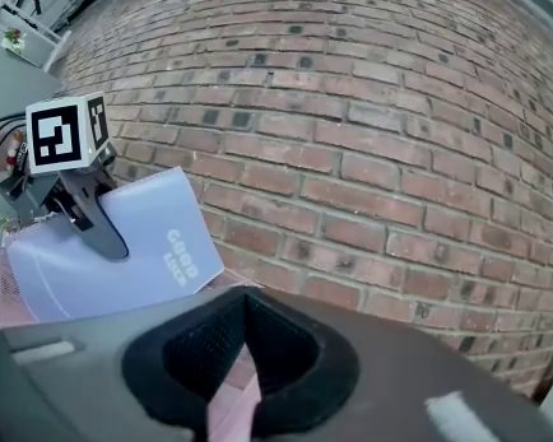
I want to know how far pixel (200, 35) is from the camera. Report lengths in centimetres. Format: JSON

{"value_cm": 39.6}

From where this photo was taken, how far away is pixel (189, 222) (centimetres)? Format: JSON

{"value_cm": 22.6}

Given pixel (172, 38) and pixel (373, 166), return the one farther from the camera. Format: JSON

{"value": "pixel (172, 38)"}

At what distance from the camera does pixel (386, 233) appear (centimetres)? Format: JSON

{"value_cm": 34.1}

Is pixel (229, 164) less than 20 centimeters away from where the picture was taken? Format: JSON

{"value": false}

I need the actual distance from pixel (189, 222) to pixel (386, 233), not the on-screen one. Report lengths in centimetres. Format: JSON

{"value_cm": 33.1}

